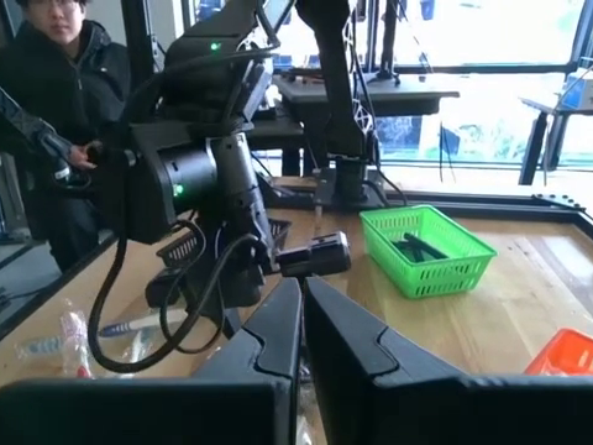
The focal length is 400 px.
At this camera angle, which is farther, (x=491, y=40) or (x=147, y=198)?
(x=491, y=40)

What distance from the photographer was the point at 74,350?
345 mm

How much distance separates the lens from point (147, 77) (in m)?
0.659

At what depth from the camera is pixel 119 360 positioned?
1.207ft

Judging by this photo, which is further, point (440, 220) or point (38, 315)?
point (440, 220)

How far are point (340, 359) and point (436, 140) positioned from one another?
3.573 m

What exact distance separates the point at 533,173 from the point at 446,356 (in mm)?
2531

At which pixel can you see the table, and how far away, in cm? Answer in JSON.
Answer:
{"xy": [298, 260], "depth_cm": 33.5}

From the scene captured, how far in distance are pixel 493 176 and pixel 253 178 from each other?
3376 millimetres

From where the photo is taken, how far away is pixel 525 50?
306.5 cm

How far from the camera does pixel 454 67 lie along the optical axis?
3178 mm

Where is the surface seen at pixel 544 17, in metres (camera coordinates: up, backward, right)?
(1.473, -2.977, 1.777)

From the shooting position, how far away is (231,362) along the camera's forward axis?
60mm

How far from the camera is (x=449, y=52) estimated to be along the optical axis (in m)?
3.159

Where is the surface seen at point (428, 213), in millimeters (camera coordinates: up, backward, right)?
(13, -592, 189)

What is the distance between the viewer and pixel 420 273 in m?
0.457

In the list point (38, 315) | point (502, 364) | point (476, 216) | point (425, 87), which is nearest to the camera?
point (502, 364)

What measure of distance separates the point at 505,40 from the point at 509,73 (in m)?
0.243
